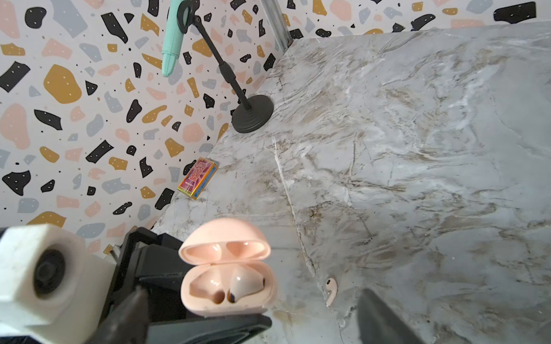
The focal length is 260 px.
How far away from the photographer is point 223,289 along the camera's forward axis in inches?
5.39

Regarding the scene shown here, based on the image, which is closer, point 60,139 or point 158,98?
point 60,139

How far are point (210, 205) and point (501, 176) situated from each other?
0.471m

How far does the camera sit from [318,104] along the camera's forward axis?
1.938 feet

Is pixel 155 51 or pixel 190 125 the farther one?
pixel 190 125

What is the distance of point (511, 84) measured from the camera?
0.435 meters

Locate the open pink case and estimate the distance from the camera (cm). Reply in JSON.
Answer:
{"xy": [208, 309], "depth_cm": 13.2}

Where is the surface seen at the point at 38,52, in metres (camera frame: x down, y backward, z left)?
(-0.200, -0.420, 0.423)

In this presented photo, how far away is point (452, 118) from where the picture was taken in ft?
1.449

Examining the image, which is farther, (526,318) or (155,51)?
(155,51)

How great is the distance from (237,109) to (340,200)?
370mm

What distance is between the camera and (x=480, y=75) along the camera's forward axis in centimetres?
46.6

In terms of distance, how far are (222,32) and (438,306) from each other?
687 millimetres

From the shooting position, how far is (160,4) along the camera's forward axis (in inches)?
21.56

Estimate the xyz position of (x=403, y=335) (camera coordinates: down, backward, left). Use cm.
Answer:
(4.1, -7.6, -3.4)

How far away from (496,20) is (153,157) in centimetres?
76.9

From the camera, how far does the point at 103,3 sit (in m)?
0.471

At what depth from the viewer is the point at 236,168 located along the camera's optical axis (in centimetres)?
58.2
